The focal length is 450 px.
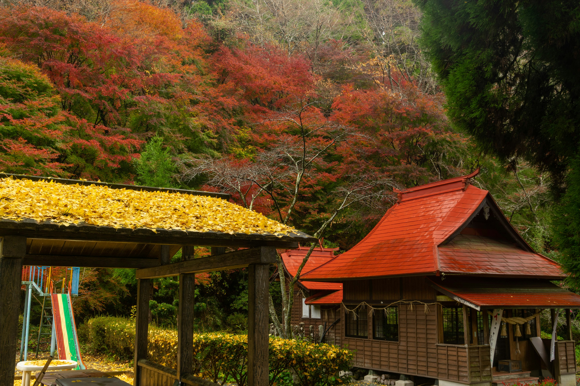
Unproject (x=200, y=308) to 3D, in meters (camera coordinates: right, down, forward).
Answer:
(-3.72, 4.76, 18.42)

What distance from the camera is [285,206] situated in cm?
1906

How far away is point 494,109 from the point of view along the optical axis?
7.89m

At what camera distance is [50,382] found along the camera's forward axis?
7.51 metres

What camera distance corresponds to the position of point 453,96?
26.5 ft

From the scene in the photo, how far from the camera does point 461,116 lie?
26.7 feet

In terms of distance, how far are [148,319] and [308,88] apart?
17794mm

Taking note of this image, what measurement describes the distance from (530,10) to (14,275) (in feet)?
25.0

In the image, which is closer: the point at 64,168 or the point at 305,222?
the point at 64,168

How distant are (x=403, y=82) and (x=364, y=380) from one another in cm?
1510

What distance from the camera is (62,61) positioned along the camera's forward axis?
55.0 feet

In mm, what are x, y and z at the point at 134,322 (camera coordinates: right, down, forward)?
(-5160, 4287, 14758)

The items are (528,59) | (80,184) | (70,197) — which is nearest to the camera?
(70,197)

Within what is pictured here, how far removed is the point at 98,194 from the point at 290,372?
6546 mm

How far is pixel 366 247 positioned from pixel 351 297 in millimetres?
1664

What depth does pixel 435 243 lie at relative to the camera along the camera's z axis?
38.4 feet

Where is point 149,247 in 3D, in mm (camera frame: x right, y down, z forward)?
(-2603, 1009, 8227)

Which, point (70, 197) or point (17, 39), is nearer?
point (70, 197)

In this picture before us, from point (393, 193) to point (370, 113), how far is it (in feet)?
13.1

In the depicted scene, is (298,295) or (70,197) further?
(298,295)

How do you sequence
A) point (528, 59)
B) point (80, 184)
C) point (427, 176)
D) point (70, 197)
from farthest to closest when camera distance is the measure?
1. point (427, 176)
2. point (528, 59)
3. point (80, 184)
4. point (70, 197)

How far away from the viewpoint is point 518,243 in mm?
13422

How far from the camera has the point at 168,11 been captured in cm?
2409
